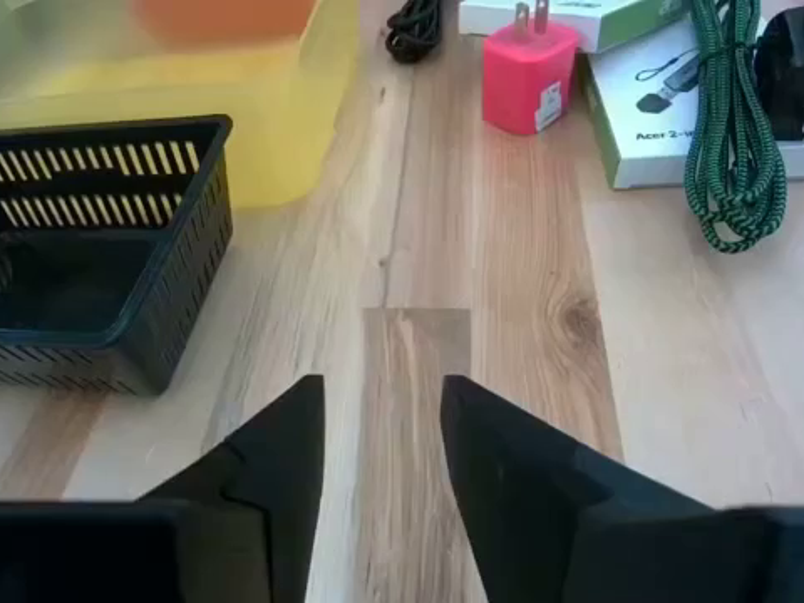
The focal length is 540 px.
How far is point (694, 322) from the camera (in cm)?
18.0
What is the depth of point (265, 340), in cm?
20.7
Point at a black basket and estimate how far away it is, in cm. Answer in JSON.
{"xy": [15, 268], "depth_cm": 25.7}
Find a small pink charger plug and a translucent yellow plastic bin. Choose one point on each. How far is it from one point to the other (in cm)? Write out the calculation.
Small pink charger plug: pixel (528, 52), depth: about 23.4 cm
Translucent yellow plastic bin: pixel (15, 64), depth: about 37.6 cm
Offset across the image: about 31.3 cm
Depth offset = 37.6 - 23.4 = 14.2 cm
Straight-line distance = sqrt(offset across the image^2 + depth offset^2) = sqrt(31.3^2 + 14.2^2) = 34.4 cm
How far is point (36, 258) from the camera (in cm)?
25.9
